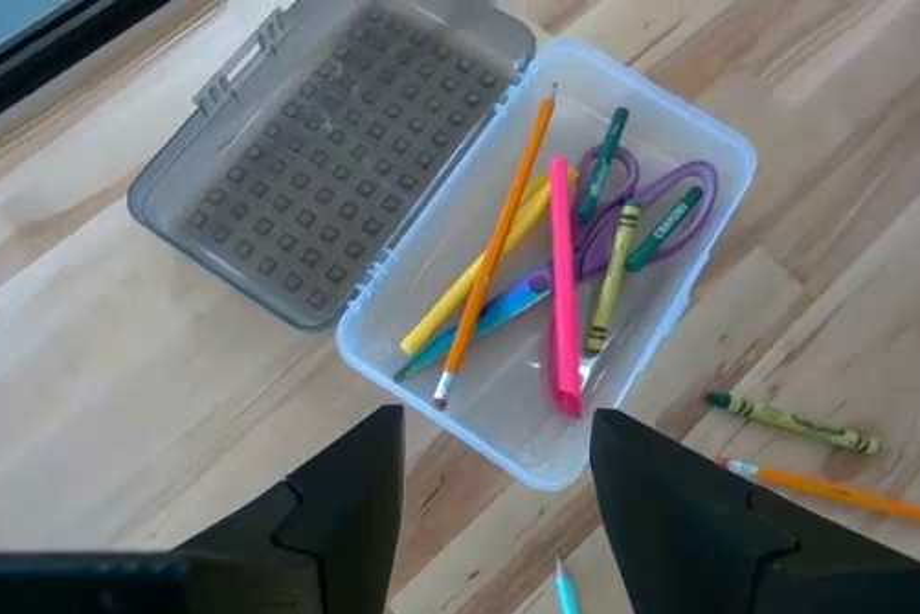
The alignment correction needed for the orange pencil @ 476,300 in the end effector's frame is 0.1 cm right and 3.4 cm down.
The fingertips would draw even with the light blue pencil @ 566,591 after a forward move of 13.0 cm.
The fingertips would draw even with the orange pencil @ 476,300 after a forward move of 20.4 cm.
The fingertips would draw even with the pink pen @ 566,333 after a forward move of 19.0 cm.
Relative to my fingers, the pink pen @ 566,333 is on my right.
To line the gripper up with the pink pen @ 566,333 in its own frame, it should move 4.6 cm right and 4.7 cm down.
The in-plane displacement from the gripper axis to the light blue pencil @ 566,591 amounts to 4.3 cm right and 15.8 cm down.
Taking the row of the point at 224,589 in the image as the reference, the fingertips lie above it.
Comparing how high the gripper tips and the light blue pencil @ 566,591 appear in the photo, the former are higher.
